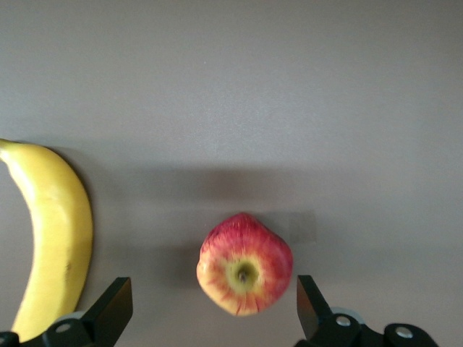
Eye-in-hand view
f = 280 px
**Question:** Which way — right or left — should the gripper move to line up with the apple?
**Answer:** Right

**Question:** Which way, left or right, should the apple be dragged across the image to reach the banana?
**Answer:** Left

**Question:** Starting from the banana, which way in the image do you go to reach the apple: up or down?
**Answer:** Down

